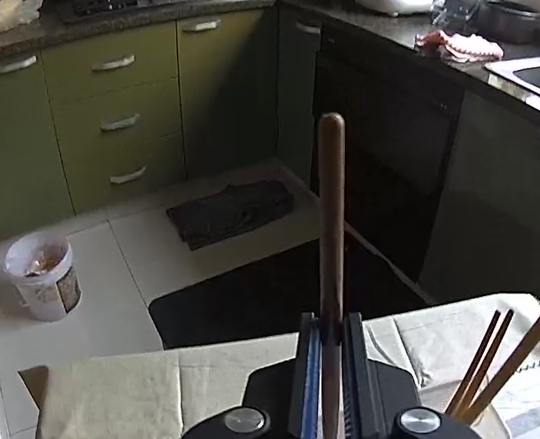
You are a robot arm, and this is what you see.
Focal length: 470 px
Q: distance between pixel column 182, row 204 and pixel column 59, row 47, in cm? Approx. 79.5 centimeters.
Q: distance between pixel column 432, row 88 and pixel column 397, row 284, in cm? Approx. 66.6 centimeters.
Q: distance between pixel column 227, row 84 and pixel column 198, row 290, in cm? Approx. 74.9 centimeters.
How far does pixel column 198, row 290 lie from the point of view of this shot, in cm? Approx. 152.8 centimeters.
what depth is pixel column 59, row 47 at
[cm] Approx. 131.7 centimeters.
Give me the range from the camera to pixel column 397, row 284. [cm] Approx. 148.6 centimeters.
